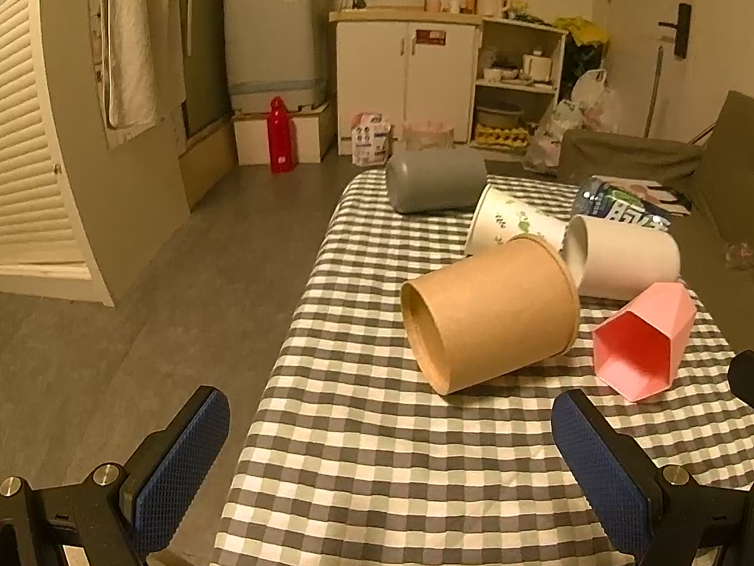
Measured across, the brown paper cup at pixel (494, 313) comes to 0.072 m.
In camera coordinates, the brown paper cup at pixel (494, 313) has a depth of 0.208 m.
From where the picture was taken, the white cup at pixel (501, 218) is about 0.327 m away.
